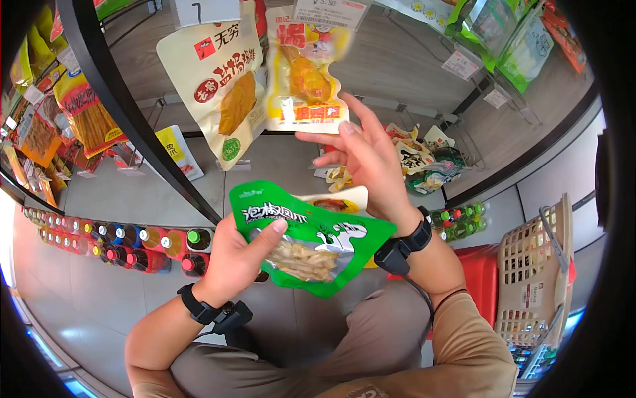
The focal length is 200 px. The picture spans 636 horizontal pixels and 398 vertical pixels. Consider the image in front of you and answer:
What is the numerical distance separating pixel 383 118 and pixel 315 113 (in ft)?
1.19

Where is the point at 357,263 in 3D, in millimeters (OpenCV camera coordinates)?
(78, 114, 256)

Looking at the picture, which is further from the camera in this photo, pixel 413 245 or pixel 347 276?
pixel 347 276

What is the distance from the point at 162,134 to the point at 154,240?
0.33m

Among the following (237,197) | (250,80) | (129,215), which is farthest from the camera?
(129,215)

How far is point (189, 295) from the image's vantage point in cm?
20.4

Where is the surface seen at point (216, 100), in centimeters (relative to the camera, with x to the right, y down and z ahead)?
(-9.6, -9.1, 20.5)

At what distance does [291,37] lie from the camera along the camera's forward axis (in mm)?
236

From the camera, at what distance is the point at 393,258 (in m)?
0.24

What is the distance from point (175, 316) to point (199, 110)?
10.52 inches

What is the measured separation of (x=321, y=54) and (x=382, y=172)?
0.576 ft

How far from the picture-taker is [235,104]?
9.07 inches

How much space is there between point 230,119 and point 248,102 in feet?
0.14

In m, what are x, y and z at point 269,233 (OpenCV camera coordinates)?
(-0.037, 0.062, 0.232)

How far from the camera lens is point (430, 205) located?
0.73 m

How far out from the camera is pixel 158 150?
19.2 cm

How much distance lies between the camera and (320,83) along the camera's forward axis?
24.4cm

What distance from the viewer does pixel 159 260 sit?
1.579 feet

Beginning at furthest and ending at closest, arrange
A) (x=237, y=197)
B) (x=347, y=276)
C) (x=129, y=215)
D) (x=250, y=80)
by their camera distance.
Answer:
1. (x=129, y=215)
2. (x=347, y=276)
3. (x=250, y=80)
4. (x=237, y=197)

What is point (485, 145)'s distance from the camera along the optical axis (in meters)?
0.52

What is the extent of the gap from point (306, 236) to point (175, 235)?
46.8 centimetres

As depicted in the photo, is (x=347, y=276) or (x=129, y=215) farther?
(x=129, y=215)
